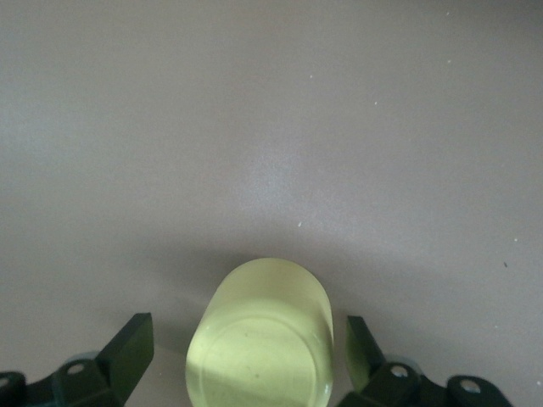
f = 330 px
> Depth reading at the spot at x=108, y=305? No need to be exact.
8 in
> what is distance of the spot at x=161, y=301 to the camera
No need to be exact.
8 in
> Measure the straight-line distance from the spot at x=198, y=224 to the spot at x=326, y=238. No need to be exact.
3 in
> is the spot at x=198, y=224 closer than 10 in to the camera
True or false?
true
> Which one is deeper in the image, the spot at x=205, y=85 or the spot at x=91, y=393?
the spot at x=205, y=85
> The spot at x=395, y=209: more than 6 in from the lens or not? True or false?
true
